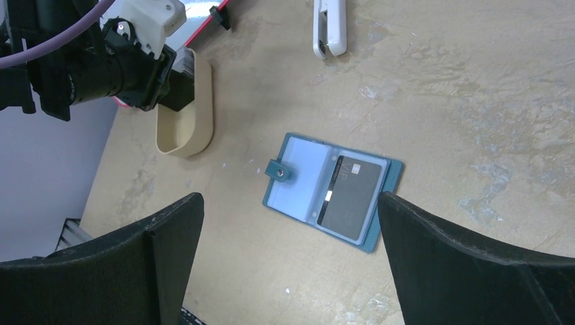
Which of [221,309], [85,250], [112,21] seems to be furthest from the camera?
[221,309]

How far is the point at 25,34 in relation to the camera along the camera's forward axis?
0.850 ft

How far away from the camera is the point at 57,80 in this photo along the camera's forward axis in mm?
291

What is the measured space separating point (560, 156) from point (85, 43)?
0.464 m

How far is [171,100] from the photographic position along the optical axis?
0.513 m

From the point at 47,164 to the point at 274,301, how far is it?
62.0cm

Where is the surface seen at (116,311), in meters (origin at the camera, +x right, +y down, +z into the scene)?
(-0.046, 0.038, 0.076)

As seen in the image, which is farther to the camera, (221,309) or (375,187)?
(221,309)

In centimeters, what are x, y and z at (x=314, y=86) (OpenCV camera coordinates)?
(2.9, -11.0, 40.0)

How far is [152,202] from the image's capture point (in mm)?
542

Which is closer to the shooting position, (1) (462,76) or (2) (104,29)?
(1) (462,76)

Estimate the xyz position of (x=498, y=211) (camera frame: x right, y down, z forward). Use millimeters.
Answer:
(184, 40, 262)

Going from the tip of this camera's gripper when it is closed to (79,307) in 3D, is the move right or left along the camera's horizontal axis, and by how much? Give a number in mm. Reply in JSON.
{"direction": "left", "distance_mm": 45}

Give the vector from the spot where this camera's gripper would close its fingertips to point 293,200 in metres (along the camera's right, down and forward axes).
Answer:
(0.002, 0.026, 0.217)

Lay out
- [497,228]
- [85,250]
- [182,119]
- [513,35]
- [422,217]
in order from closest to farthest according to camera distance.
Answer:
[85,250]
[422,217]
[497,228]
[513,35]
[182,119]

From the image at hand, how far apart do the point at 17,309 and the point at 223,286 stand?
39.1 cm

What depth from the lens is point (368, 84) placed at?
0.358 meters

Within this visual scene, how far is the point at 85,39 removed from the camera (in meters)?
0.302

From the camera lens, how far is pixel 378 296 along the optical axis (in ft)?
0.987

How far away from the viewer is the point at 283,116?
1.371ft

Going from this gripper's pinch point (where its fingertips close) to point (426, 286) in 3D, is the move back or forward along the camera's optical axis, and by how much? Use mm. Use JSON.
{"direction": "back", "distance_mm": 53}

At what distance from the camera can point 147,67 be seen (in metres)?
0.368

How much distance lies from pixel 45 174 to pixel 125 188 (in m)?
0.213

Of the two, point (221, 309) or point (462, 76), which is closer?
point (462, 76)

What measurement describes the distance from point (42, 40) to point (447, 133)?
0.399m

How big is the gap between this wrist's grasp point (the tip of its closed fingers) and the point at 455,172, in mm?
212

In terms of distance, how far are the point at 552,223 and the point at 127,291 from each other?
1.004ft
